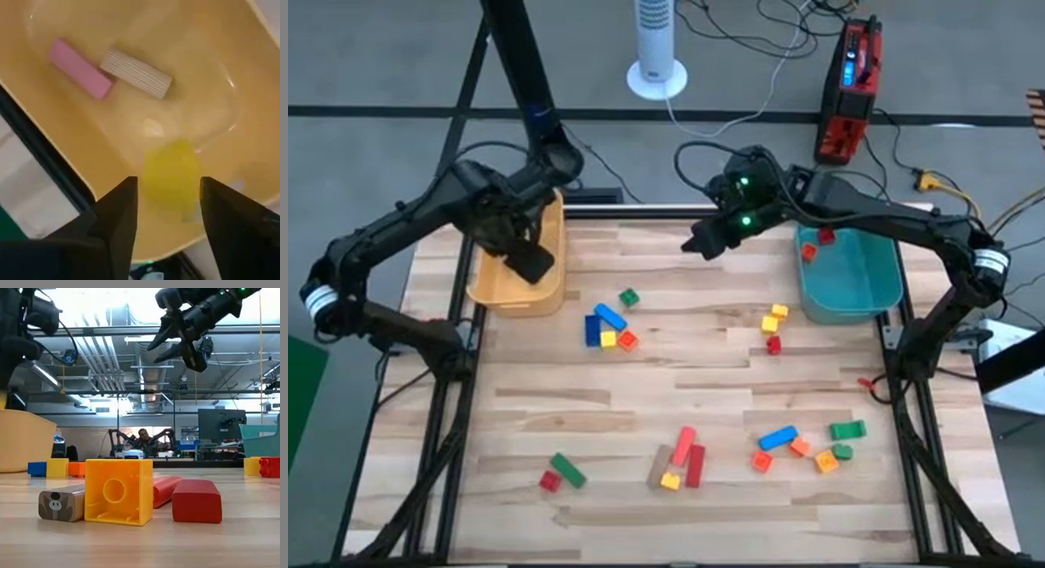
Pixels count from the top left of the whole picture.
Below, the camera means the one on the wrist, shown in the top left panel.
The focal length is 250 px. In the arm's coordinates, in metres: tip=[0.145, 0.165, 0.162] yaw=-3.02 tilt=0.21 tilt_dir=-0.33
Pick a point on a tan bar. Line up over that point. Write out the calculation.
Tan bar: pixel (138, 74)
Going straight down, the gripper lands at: (187, 120)
Gap right in the image ≈ -0.051 m
Gap up in the image ≈ 0.049 m
Image right, in the arm's axes = (cos(yaw), sin(yaw)) = (cos(-3.02), sin(-3.02)) = (-0.993, -0.121)
Image up, in the arm's axes = (-sin(yaw), cos(yaw)) = (0.121, -0.993)
Move = gap right * image right + gap up * image up = -0.051 * (-0.993, -0.121) + 0.049 * (0.121, -0.993) = (0.057, -0.042) m
Target = tip + move = (0.145, 0.165) + (0.057, -0.042) = (0.202, 0.123) m
Distance to move = sqrt(0.057^2 + (-0.042)^2) = 0.071 m
Lined up already (within 0.02 m)? 0.071 >= 0.02, so no
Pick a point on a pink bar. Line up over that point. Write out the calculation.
Pink bar: pixel (78, 69)
Going straight down, the gripper lands at: (187, 120)
Gap right in the image ≈ -0.115 m
Gap up in the image ≈ 0.054 m
Image right, in the arm's axes = (cos(yaw), sin(yaw)) = (cos(-3.02), sin(-3.02)) = (-0.993, -0.121)
Image up, in the arm's axes = (-sin(yaw), cos(yaw)) = (0.121, -0.993)
Move = gap right * image right + gap up * image up = -0.115 * (-0.993, -0.121) + 0.054 * (0.121, -0.993) = (0.121, -0.040) m
Target = tip + move = (0.145, 0.165) + (0.121, -0.040) = (0.266, 0.125) m
Distance to move = sqrt(0.121^2 + (-0.040)^2) = 0.127 m
Lined up already (within 0.02 m)? 0.127 >= 0.02, so no
